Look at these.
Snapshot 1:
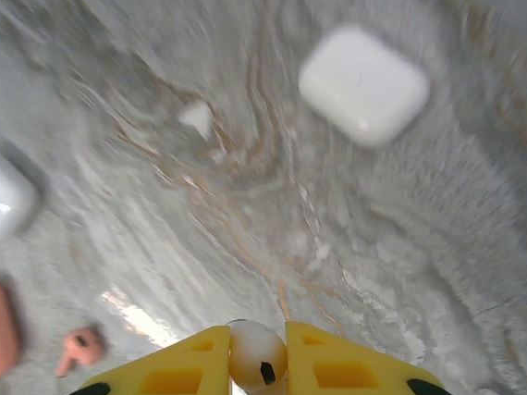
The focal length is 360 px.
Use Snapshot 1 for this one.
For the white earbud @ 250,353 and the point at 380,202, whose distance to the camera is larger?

It's the point at 380,202.

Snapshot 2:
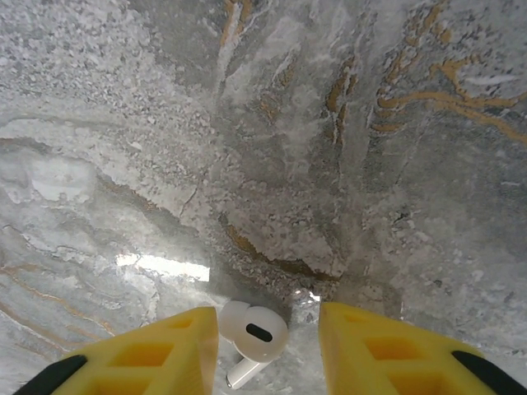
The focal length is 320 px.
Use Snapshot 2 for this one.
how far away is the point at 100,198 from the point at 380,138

About 8.7 centimeters apart.

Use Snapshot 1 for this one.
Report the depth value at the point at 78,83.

It's 23.6 centimeters away.

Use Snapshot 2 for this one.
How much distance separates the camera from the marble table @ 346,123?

Close to 8.4 centimeters.

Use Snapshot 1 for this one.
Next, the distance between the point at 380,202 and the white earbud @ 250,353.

I'd say 12.3 centimeters.

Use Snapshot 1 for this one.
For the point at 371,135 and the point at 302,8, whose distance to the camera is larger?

The point at 302,8 is more distant.

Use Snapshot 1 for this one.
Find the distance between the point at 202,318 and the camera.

Close to 19.5 centimeters.

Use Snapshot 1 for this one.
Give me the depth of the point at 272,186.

It's about 19.6 centimeters away.

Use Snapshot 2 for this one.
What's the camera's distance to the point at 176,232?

Maybe 10.2 centimeters.

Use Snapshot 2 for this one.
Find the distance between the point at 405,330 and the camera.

About 7.2 centimeters.

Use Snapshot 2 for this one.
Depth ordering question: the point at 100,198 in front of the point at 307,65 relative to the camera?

No.

